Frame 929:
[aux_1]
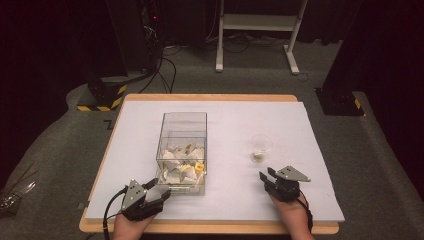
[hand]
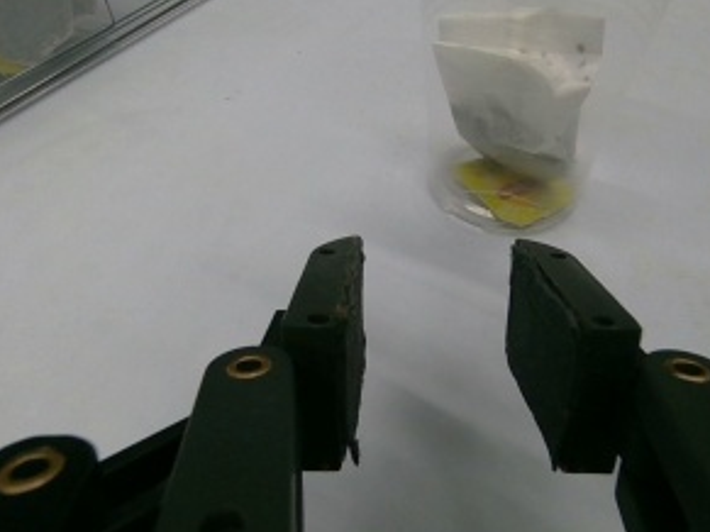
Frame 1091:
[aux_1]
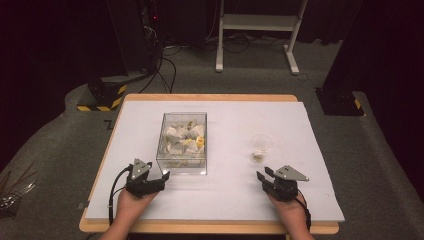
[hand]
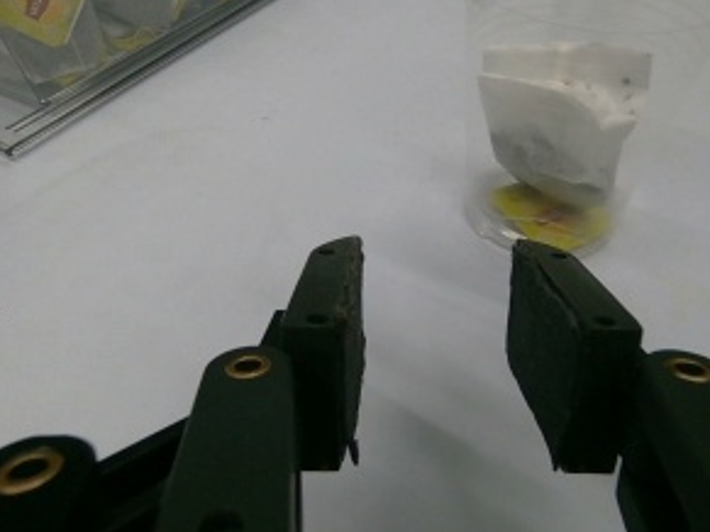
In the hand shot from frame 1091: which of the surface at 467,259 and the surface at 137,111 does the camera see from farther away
The surface at 137,111
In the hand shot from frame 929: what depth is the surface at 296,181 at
18 centimeters
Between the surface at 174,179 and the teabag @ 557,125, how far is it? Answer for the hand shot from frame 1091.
13 centimeters
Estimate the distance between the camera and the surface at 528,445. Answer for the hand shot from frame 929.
12 centimeters
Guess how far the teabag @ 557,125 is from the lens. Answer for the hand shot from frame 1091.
13 centimeters
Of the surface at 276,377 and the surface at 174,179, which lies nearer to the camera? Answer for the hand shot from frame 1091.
The surface at 276,377
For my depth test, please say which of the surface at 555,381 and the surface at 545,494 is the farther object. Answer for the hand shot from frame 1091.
The surface at 545,494
